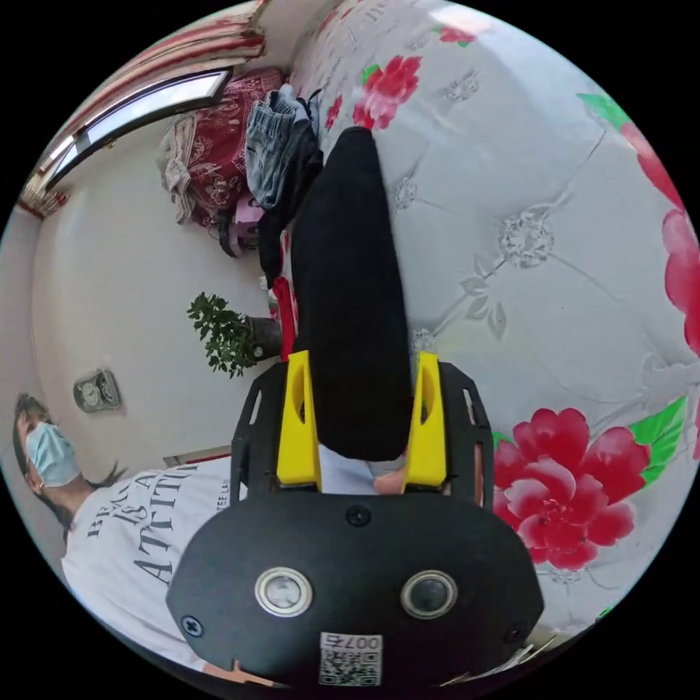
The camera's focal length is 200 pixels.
Looking at the spot at pixel <206, 275> and the spot at pixel <232, 327>, the one further back is the spot at pixel <206, 275>.
Looking at the spot at pixel <245, 303> and the spot at pixel <219, 359>, the one further back is the spot at pixel <245, 303>.
Looking at the spot at pixel <211, 379> and the spot at pixel <273, 510>, the one further back is the spot at pixel <211, 379>.
Relative to the camera, the spot at pixel <208, 415> sits at a depth of 108 cm.
